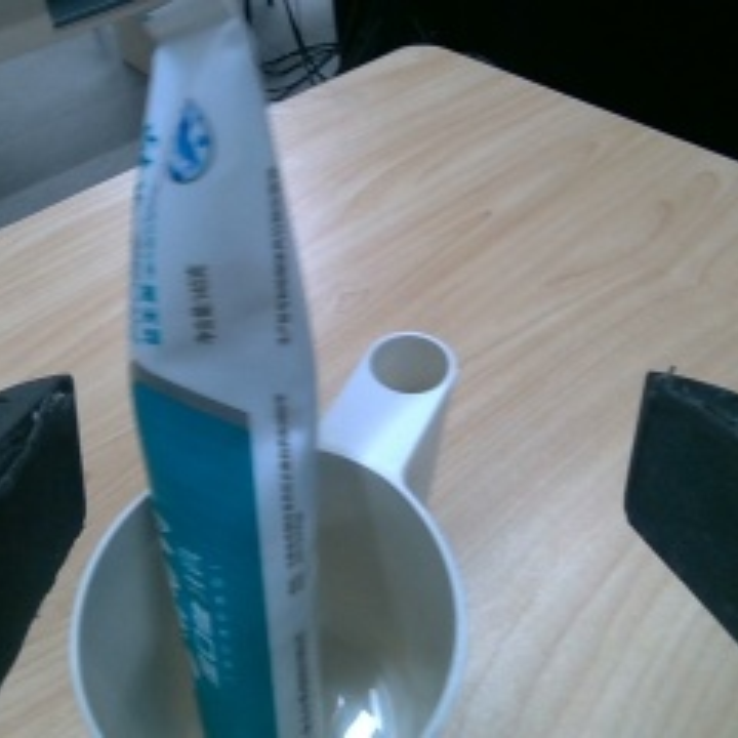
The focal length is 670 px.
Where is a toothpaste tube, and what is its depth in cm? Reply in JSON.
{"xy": [222, 355], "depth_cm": 12.1}
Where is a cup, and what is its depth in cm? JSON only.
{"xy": [388, 613], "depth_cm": 17.7}
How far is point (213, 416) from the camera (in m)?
0.12
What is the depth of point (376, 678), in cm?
20.4
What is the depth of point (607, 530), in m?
0.23
